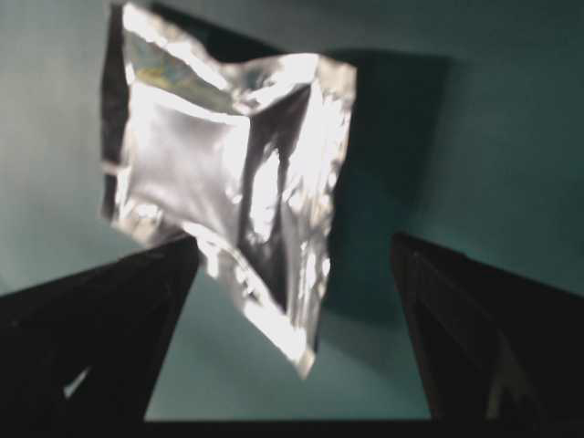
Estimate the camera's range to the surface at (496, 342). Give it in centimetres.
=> 9.4 cm from the camera.
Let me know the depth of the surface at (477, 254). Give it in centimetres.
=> Looks like 18.9 cm.
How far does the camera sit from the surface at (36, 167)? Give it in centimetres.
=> The depth is 42.1 cm.
